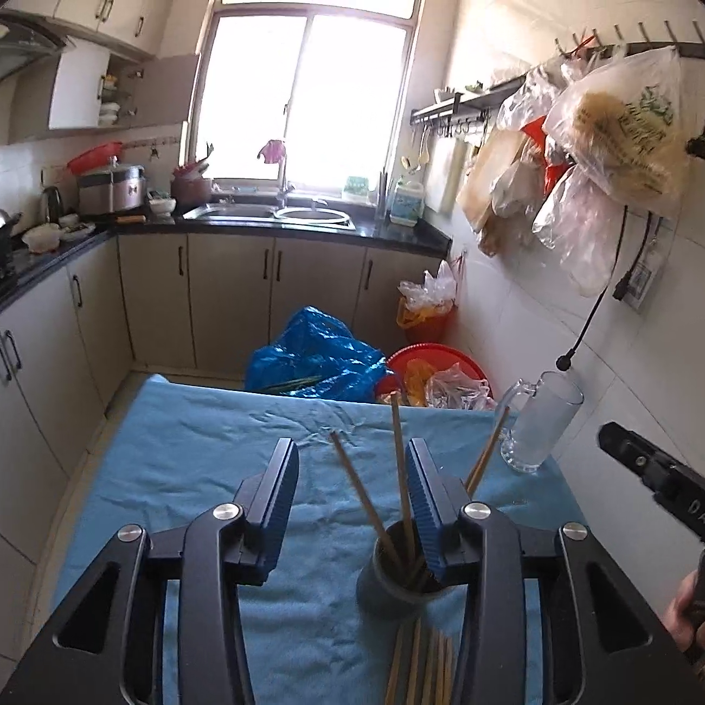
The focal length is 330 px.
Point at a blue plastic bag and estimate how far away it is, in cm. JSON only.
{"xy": [317, 356], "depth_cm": 84.3}
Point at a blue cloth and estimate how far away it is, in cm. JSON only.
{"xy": [185, 446], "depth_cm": 40.2}
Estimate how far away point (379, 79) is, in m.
1.347
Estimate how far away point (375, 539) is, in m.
0.348
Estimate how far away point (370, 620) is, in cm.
26.4
